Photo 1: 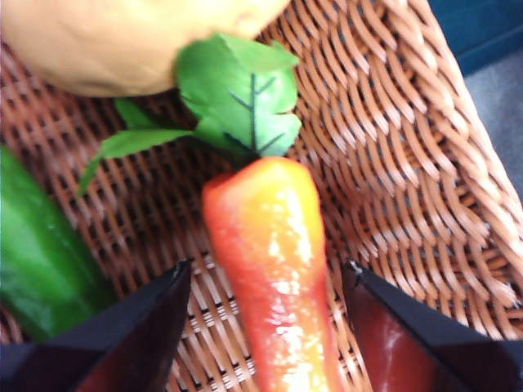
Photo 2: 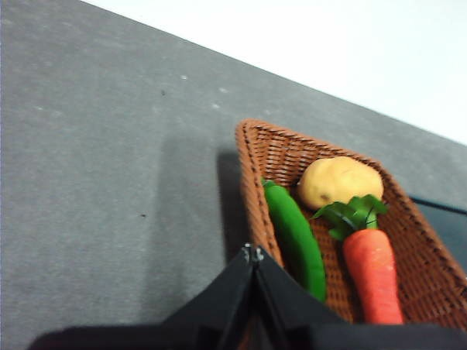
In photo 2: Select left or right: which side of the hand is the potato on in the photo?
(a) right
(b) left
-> a
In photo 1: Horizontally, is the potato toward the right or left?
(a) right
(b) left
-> b
